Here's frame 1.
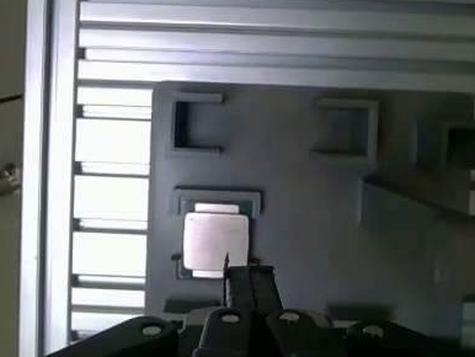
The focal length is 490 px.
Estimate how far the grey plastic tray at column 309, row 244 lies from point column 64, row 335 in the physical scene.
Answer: 18.4 cm
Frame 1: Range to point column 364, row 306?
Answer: 34.6 cm
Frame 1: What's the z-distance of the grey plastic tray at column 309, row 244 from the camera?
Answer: 33.9 cm
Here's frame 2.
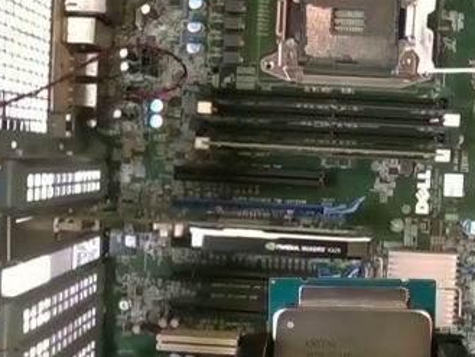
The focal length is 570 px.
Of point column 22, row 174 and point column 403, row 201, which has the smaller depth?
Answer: point column 22, row 174
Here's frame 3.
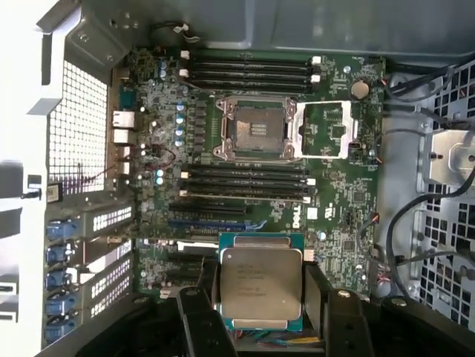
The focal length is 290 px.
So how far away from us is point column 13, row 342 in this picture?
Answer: 39.2 cm
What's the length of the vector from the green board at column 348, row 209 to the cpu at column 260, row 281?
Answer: 22.8 cm
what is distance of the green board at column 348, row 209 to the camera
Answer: 34.7 cm
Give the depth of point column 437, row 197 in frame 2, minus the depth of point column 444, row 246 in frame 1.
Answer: 13.4 cm
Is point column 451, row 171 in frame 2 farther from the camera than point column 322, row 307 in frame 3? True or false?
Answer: true
